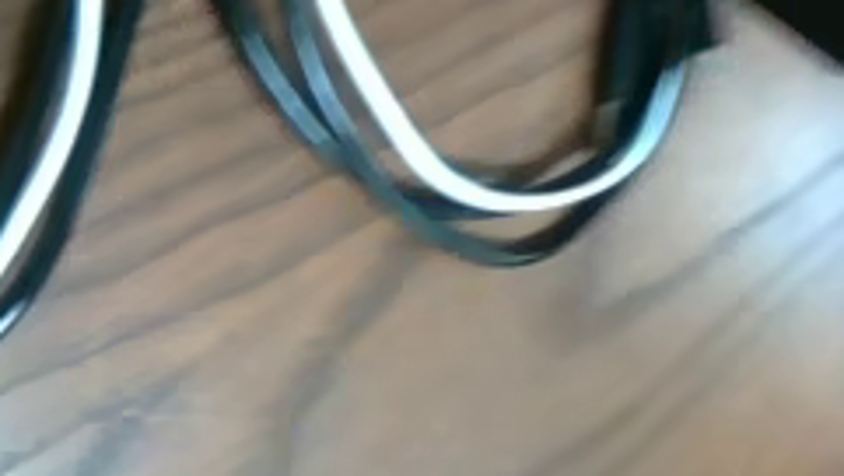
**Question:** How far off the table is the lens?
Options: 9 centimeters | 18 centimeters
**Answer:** 18 centimeters

